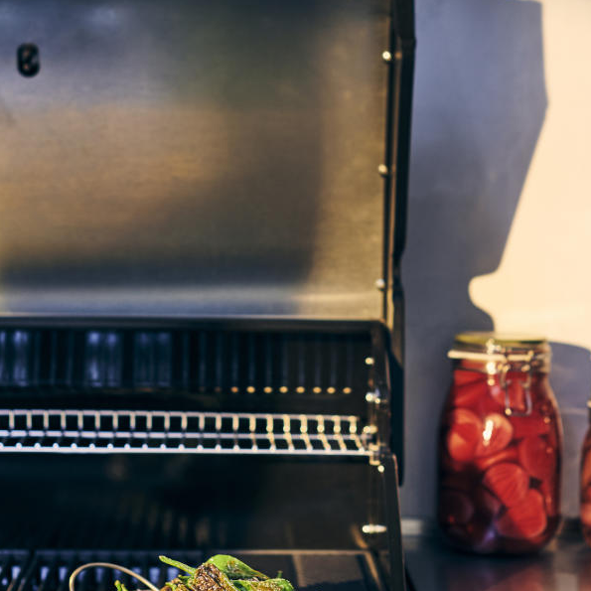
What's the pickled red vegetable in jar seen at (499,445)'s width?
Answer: About 0.11m
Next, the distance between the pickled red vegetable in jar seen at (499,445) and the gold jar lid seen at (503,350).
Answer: About 0.09m
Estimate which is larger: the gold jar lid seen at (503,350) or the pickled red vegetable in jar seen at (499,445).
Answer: The pickled red vegetable in jar
